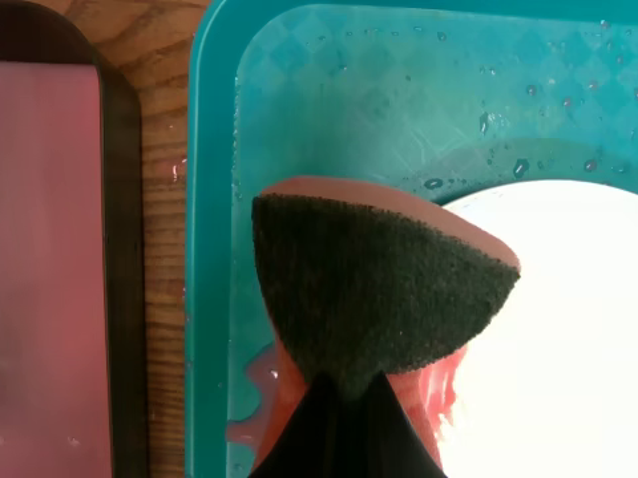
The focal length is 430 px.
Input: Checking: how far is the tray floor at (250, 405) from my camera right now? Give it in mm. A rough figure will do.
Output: 194 mm.
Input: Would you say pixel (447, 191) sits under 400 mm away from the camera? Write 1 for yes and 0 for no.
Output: 1
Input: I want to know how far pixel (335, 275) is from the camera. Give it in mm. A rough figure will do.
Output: 85 mm.
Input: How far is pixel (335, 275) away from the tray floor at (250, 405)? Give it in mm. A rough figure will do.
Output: 132 mm.
